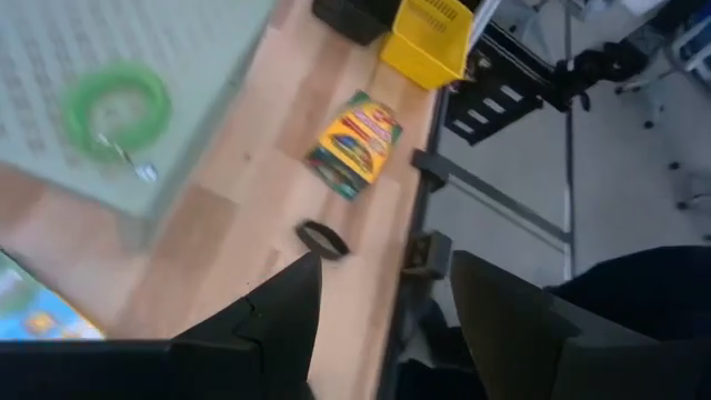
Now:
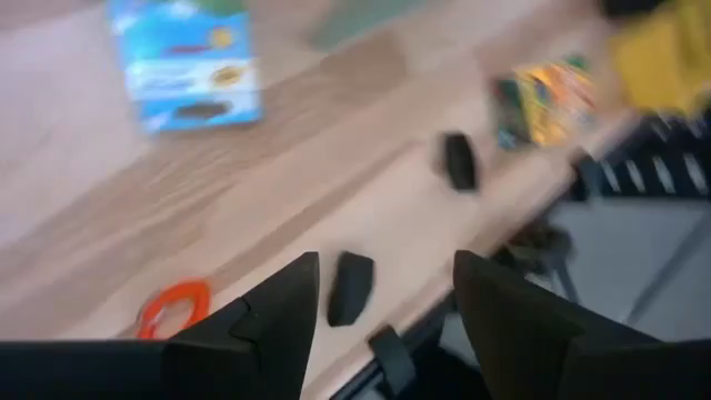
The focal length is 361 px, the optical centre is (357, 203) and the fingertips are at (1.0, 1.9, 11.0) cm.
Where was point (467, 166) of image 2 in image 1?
[328, 240]
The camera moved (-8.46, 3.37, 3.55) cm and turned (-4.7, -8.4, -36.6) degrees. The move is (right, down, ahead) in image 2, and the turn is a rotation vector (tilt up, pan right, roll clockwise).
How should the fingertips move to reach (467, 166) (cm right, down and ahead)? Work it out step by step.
Same point in image 1: (328, 240)
Lens distortion: small
With the camera's turn undone = (328, 240) rotated by (4.7, 8.4, 36.6) degrees = (370, 204)
Shift in x = 370 - 467 = -97 px
Pixels from centre = 370 - 357 = 13 px
Depth = (focal length × move right - pixels from centre × move ahead) / shift = (361 × (-8.46) - 13 × 3.55) / (-97) = (-3054.06 - 46.15) / (-97) = -3100.21 / (-97) = 32.0 cm
Right of the camera = (x - centre x) × depth / focal length = (467 - 357) × 32.0 / 361 = 9.8 cm
Down from the camera = (y - centre y) × depth / focal length = (166 - 203) × 32.0 / 361 = -3.3 cm
Offset = (right, down, depth) - fingertips = (9.8, -3.3, 32.0) - (1.0, 1.9, 11.0) = (8.8, -5.2, 21.0) cm
Would closing now pinch that exact spot? no
